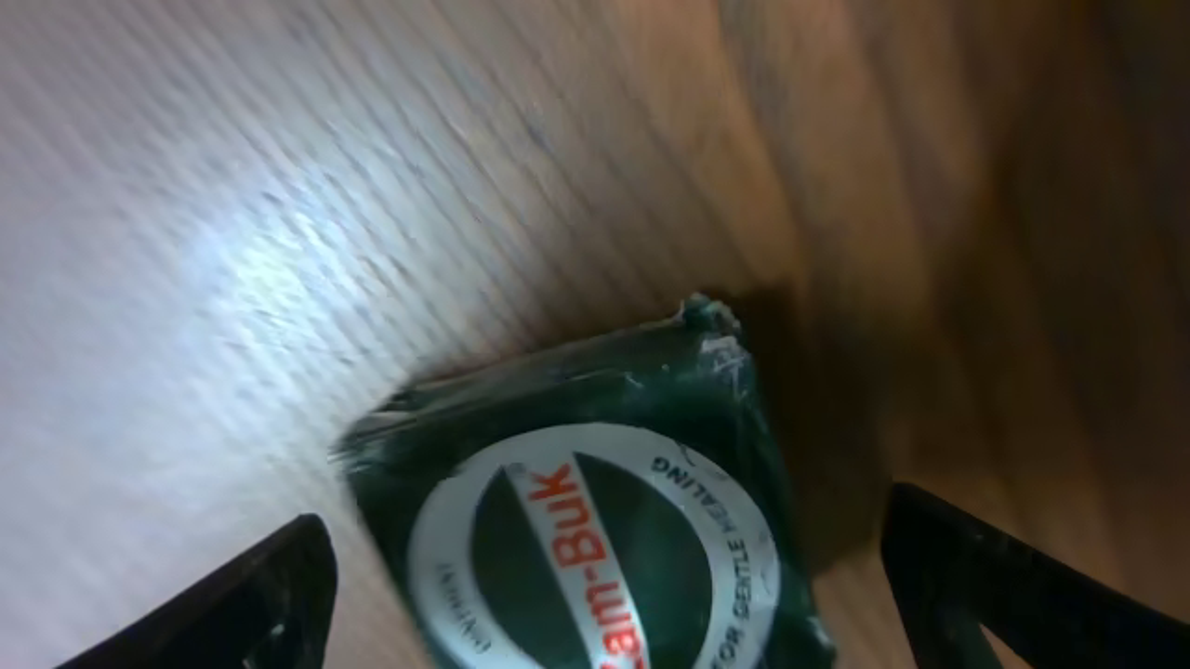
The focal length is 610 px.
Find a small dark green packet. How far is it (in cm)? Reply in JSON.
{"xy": [568, 482], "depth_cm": 8.4}
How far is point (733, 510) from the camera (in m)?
0.084
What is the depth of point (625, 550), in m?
0.086
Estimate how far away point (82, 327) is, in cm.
10.8
